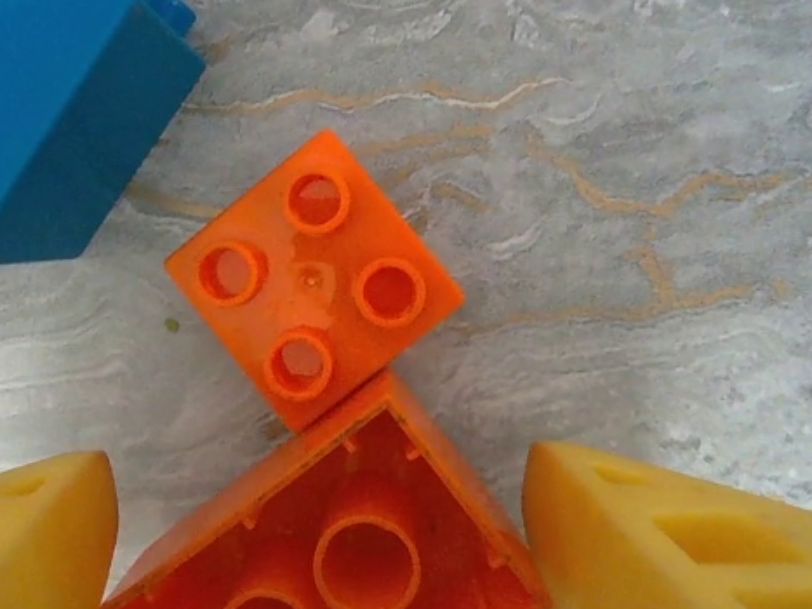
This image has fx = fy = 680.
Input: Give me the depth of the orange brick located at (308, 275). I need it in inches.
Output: Close to 3.7 inches.
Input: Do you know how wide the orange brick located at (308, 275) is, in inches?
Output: Close to 1.2 inches.
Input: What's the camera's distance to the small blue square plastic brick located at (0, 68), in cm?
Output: Roughly 7.9 centimetres from the viewpoint.
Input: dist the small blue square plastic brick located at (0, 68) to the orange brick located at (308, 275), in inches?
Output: About 1.8 inches.
